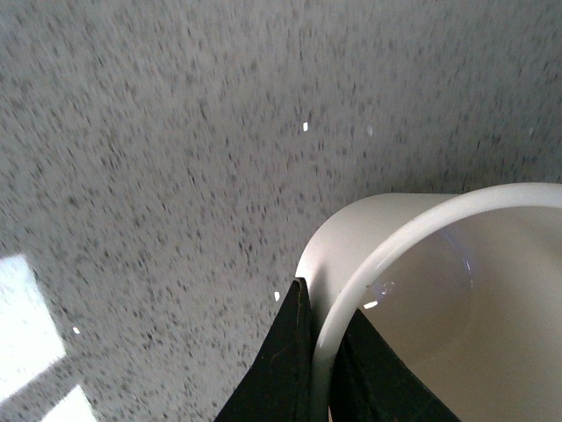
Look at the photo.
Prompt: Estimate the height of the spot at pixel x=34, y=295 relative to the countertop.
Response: 0 millimeters

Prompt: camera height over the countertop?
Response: 177 millimeters

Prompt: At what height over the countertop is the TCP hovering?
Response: 76 millimeters

